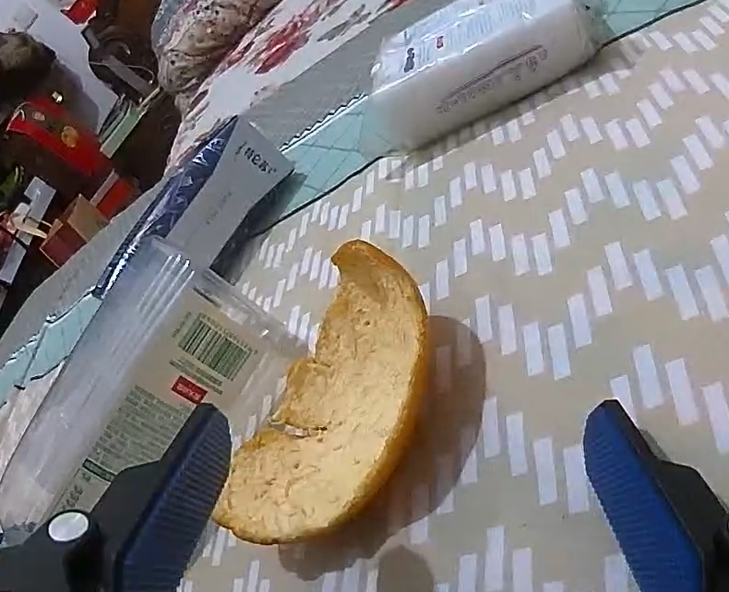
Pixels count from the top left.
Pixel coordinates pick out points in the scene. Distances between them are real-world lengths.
* **measured distance the spot at (151, 123) to the spot at (659, 508):** 207 centimeters
* **the spot at (35, 199) depth estimate:** 186 centimeters
* **d(the spot at (547, 462), the spot at (35, 199)):** 219 centimeters
* **the spot at (556, 446) depth:** 13 centimeters
* **direct distance the spot at (158, 112)–the spot at (284, 123):** 166 centimeters
